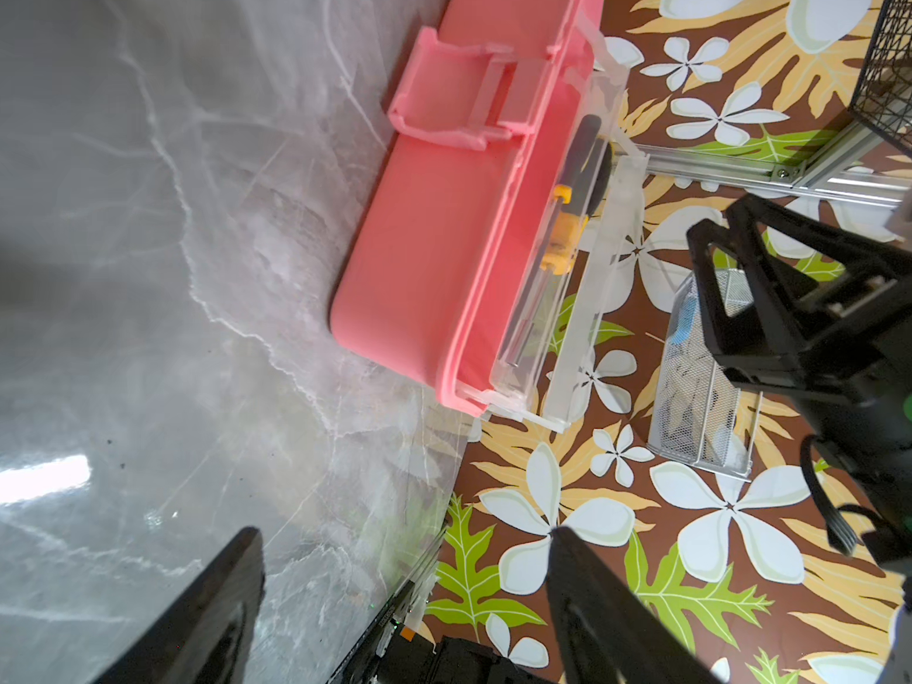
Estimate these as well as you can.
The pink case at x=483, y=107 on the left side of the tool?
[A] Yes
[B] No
B
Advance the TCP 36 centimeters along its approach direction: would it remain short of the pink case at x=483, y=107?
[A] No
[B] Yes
A
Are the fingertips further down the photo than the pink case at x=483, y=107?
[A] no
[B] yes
B
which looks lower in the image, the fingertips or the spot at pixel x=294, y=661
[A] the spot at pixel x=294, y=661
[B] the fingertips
A
